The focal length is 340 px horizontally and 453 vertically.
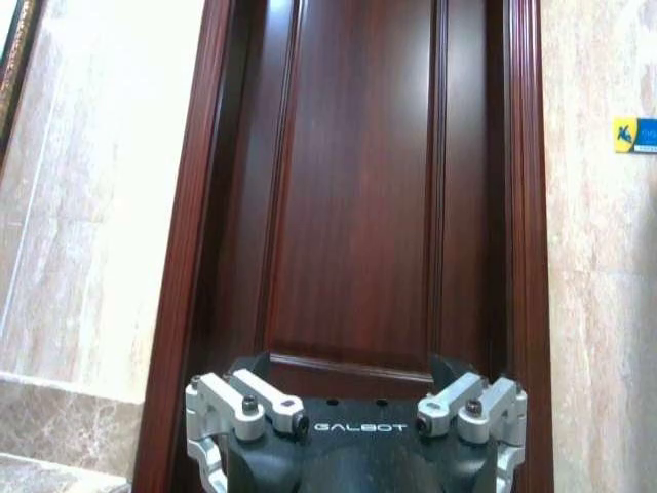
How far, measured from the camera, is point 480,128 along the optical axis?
0.85m

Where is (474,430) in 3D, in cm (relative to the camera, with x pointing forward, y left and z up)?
(12.1, -5.1, -5.0)

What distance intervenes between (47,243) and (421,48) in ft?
3.35

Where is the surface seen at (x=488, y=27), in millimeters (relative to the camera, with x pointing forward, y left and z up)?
(898, -414, 445)

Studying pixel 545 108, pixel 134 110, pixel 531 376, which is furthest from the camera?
pixel 134 110

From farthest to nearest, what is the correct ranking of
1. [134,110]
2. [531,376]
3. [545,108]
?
[134,110], [545,108], [531,376]

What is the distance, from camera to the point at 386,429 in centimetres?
12.3

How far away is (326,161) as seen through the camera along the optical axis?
876 millimetres

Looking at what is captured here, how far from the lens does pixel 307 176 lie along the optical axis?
0.87m

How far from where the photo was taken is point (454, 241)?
808 mm

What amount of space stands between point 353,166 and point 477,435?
775 millimetres

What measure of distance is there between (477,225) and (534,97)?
242 millimetres

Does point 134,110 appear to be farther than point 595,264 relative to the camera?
Yes

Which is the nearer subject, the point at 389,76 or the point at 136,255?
the point at 136,255

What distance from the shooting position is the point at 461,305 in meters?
0.78

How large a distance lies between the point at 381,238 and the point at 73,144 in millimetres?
807

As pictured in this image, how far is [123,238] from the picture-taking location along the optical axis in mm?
786

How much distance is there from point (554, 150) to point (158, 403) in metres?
0.94

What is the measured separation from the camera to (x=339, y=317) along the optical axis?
0.80m

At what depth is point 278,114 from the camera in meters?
0.91

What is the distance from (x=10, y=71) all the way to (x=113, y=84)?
25.8 cm

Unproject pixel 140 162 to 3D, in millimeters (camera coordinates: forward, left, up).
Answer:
(824, 483, 158)
